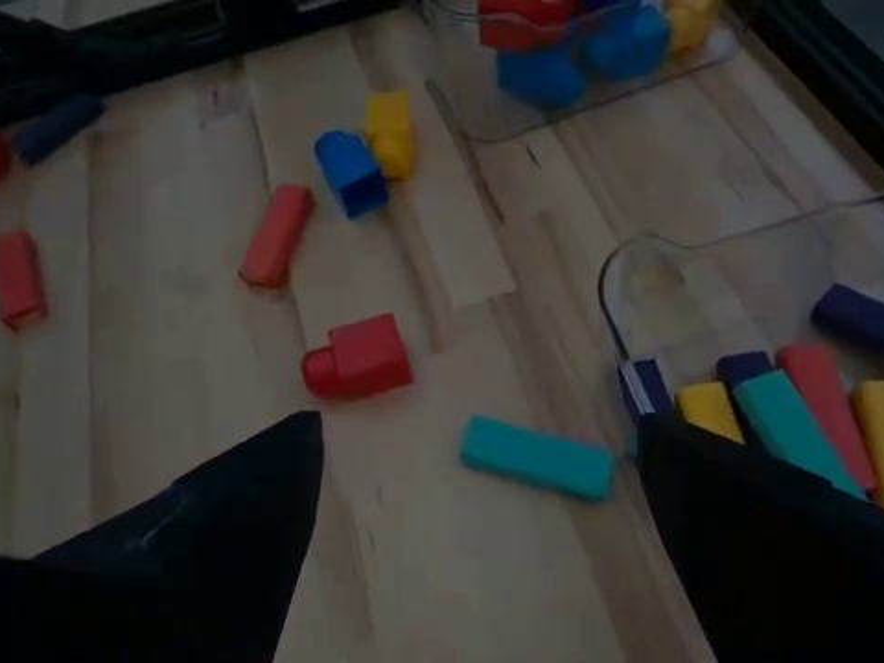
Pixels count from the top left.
To bring the red chunky block seen at (x=360, y=356) to the cyan long block seen at (x=535, y=457), is the motion to the right or to the left in the image? -> Right
Is the red chunky block seen at (x=360, y=356) too wide to fit in a gripper that opens to 2.5 centimeters? Return a boolean. -> True
Is the cyan long block seen at (x=535, y=457) too wide to fit between gripper fingers that open to 5.1 centimeters? Return a boolean. -> False
Does the red chunky block seen at (x=360, y=356) need to move down or up in the image so that it reaches the cyan long block seen at (x=535, y=457)? -> Down
